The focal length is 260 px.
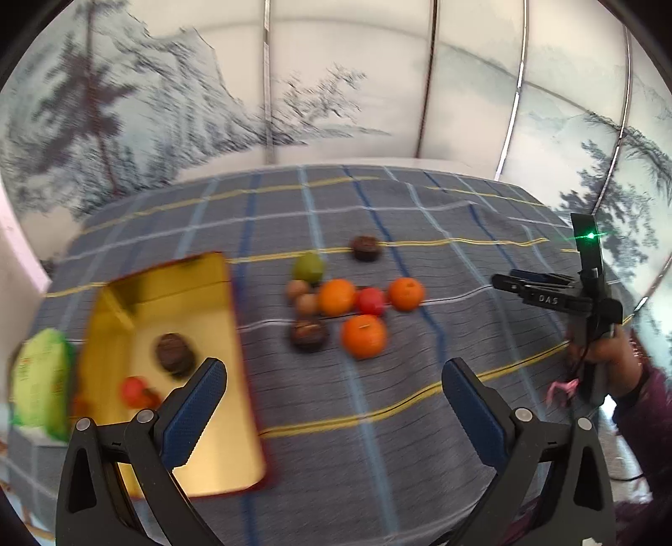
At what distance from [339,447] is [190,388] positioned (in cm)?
14.5

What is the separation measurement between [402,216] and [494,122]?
0.812 meters

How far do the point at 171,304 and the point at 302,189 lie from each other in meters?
0.326

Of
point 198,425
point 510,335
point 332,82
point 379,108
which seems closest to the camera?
point 198,425

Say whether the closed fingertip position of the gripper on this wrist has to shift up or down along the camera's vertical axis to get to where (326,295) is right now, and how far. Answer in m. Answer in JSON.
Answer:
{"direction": "up", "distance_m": 0.025}

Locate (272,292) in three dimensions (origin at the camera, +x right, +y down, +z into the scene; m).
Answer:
(-0.070, 0.008, 0.288)

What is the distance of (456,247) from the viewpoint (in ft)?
1.204

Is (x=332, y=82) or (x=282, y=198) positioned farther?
(x=332, y=82)

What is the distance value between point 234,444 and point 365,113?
2.713 feet

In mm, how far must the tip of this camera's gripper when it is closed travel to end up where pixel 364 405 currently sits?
101

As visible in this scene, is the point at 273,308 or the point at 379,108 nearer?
the point at 273,308

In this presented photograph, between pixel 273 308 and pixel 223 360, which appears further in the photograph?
pixel 273 308

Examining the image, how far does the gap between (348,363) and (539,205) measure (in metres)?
0.752

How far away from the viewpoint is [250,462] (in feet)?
0.531

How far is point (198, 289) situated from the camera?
28.5 cm

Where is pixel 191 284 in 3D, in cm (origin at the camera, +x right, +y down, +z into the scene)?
(-17.2, -0.1, 27.8)

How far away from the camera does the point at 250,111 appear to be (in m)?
0.561

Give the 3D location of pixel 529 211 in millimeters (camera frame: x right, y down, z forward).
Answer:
(508, -192, 513)

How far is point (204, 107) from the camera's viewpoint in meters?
0.499

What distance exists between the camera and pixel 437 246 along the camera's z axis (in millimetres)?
365

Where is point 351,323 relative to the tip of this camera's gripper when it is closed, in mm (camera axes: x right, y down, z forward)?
(15, -1, 97)

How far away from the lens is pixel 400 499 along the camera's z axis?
14.2 centimetres

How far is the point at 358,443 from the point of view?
178mm

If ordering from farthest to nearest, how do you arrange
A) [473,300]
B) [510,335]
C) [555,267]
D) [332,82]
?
[332,82] > [555,267] > [473,300] > [510,335]

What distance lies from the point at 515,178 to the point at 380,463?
124.5 cm

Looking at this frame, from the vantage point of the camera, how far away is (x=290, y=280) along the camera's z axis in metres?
0.302

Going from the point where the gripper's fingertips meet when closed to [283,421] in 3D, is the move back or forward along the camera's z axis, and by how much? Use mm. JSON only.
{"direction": "forward", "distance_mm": 58}
